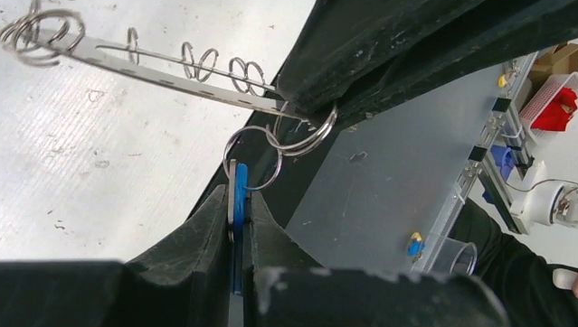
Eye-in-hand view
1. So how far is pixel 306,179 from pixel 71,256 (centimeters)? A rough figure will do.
Approximately 28 cm.
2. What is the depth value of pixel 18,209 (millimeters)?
Roughly 288 mm.
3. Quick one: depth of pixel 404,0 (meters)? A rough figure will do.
0.08 m from the camera.
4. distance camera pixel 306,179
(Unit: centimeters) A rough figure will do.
Approximately 50 cm.
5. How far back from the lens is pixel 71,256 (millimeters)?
Maybe 326 mm.
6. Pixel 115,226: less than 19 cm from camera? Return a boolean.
false
